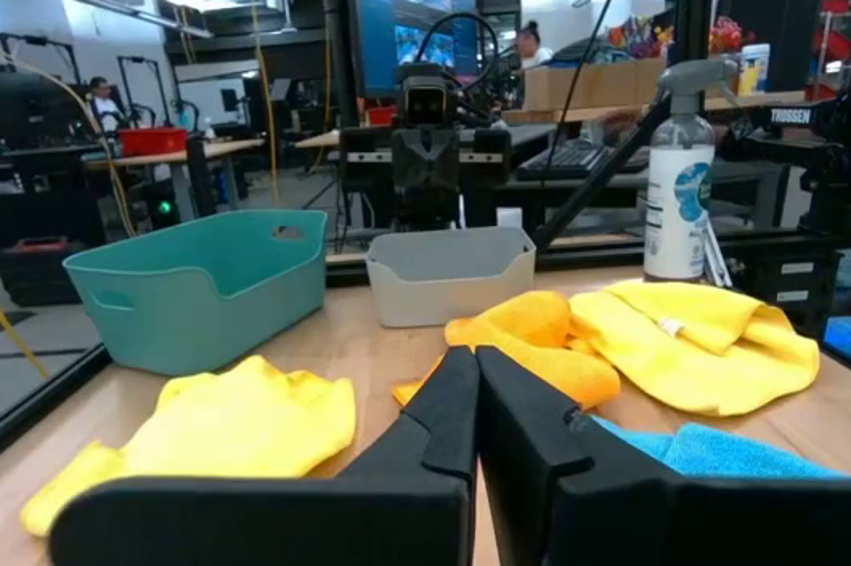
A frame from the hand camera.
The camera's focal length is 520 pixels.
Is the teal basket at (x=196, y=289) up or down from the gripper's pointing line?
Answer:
Down.
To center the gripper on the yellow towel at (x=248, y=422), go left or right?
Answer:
Left.
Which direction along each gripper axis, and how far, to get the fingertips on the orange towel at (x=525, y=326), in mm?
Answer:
Right by 76 mm; down by 136 mm; forward by 333 mm.
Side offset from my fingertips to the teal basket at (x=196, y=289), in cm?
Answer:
Left by 23.0 cm.
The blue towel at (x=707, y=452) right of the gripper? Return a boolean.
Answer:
True
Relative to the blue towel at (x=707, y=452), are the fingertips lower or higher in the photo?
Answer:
Higher.
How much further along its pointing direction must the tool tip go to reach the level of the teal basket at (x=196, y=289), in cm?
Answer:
~36.2 cm.
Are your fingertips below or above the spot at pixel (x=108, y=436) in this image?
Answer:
Above.
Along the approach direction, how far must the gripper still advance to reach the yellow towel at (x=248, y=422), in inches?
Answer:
~8.5 in.
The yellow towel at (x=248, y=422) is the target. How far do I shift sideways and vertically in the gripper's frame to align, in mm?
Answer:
Left by 138 mm; down by 159 mm.
